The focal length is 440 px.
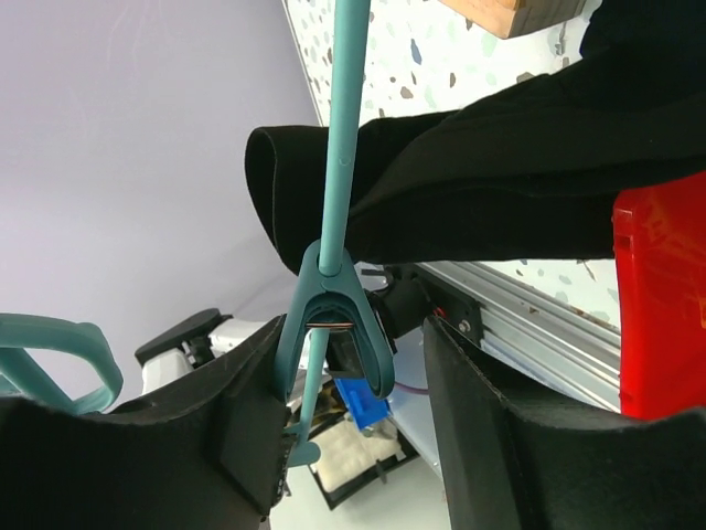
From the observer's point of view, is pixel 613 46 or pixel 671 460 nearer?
pixel 671 460

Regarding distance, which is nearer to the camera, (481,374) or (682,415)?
(682,415)

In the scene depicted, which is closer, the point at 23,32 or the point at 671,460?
the point at 671,460

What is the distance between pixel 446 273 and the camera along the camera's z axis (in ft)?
1.62

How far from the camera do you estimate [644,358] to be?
0.652 feet

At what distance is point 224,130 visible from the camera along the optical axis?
2.106 ft

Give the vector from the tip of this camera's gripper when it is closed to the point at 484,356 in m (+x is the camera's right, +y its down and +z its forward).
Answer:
(0.031, 0.002, -0.046)

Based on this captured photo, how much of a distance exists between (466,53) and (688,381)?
0.25 metres

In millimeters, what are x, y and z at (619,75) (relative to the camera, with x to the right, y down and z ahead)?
(104, -79, 172)

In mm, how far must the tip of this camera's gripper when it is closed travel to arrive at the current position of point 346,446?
2476

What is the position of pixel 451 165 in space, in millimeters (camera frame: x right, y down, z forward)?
(29, -35, 140)

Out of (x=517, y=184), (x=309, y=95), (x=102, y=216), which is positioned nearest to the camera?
(x=517, y=184)

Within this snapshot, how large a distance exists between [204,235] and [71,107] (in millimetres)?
238

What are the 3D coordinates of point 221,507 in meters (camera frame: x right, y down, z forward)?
(-0.024, 0.041, 0.074)

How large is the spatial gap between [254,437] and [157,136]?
617mm

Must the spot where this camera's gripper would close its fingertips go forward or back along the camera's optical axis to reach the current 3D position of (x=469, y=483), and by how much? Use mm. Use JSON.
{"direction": "back", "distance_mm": 63}

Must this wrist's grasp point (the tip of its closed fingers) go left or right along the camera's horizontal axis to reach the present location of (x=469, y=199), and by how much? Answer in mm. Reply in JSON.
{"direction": "right", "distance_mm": 41}

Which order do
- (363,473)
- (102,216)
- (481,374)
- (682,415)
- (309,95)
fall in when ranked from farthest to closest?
(363,473) → (309,95) → (102,216) → (481,374) → (682,415)

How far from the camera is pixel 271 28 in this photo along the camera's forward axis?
0.62 metres

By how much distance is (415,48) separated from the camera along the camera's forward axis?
0.36m

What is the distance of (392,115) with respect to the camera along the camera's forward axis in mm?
444

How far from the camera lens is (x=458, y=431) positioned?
9.5 centimetres

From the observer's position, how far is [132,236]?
2.079 feet

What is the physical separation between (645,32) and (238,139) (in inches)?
22.85

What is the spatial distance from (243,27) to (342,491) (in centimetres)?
237.9

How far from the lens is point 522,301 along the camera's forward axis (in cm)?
39.3

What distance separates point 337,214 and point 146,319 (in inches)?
26.27
